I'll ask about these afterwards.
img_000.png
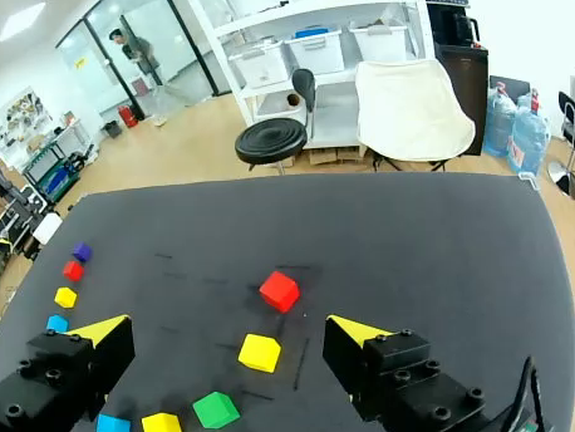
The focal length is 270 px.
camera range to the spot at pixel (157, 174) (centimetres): 231.8
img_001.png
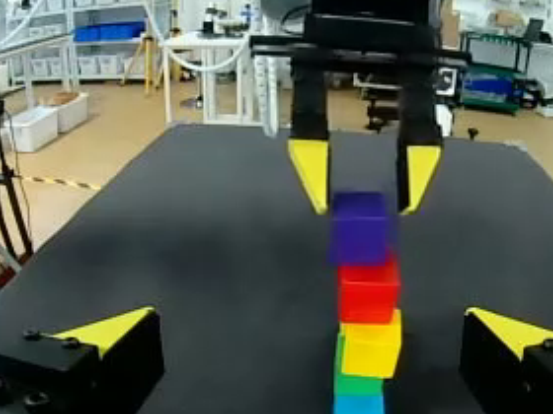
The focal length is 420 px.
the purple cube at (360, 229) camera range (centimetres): 20.8
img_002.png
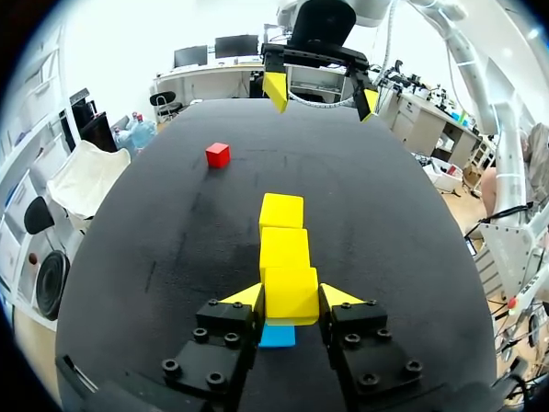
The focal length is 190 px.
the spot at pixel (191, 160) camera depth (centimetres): 34.1
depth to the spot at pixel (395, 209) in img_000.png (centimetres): 35.0
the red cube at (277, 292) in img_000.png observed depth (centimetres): 27.5
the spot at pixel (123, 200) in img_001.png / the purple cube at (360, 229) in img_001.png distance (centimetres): 40.3
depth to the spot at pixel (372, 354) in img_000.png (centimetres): 6.9
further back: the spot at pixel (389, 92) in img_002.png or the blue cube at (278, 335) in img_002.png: spot at pixel (389, 92) in img_002.png
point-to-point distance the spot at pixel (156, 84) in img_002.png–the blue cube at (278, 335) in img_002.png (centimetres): 306.9
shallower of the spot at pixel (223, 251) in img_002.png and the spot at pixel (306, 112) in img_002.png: spot at pixel (223, 251) in img_002.png
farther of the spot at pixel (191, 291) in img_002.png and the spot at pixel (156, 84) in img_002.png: spot at pixel (156, 84) in img_002.png
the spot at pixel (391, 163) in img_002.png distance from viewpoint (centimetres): 36.8
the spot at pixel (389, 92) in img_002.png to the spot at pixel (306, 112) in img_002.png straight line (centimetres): 203.8
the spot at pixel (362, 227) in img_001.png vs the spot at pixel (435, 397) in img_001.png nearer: spot at pixel (362, 227) in img_001.png
